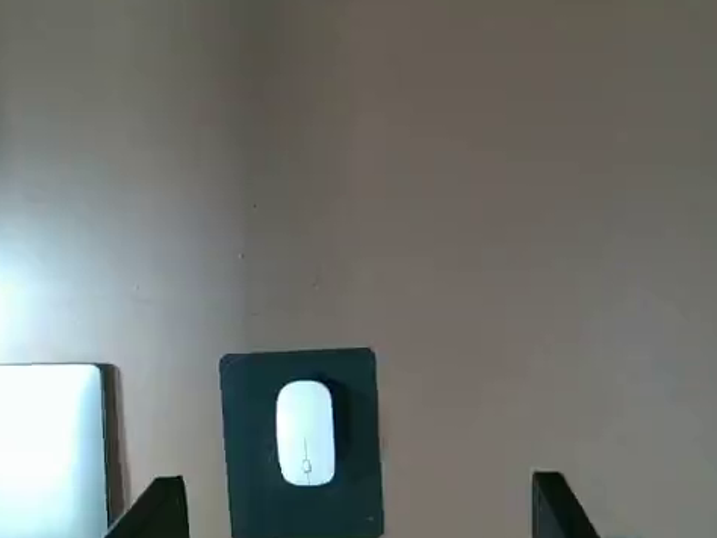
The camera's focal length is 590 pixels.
Could you tell me how far to the left or right the white mouse located at x=306, y=411 is from the fingers? Give it in mm. -> 83 millimeters to the left
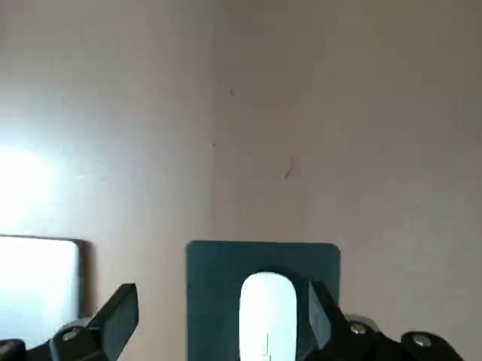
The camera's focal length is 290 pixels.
Could you tell me how far to the left or right the white mouse located at x=268, y=293 is from the fingers? Give it in mm. -> 34 millimeters to the right
